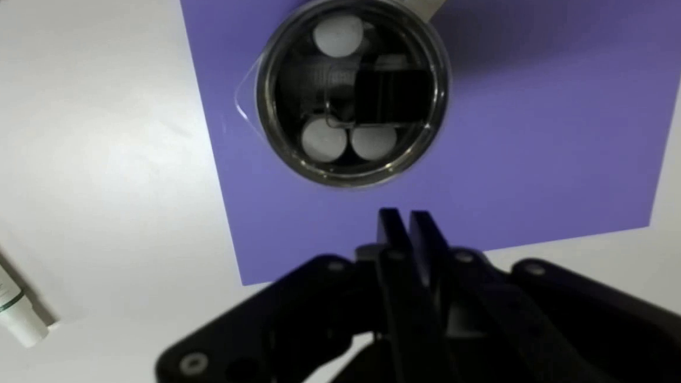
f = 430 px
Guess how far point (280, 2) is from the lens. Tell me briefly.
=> Depth: 25.7 centimetres.
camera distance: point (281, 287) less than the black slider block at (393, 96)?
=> yes
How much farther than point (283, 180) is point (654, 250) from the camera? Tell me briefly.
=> Around 6.7 centimetres deeper.
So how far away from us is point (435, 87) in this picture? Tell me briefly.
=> Roughly 19.0 centimetres.
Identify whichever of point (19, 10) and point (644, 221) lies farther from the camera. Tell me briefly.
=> It would be point (644, 221).
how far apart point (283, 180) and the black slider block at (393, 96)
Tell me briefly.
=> The distance is about 13.1 centimetres.
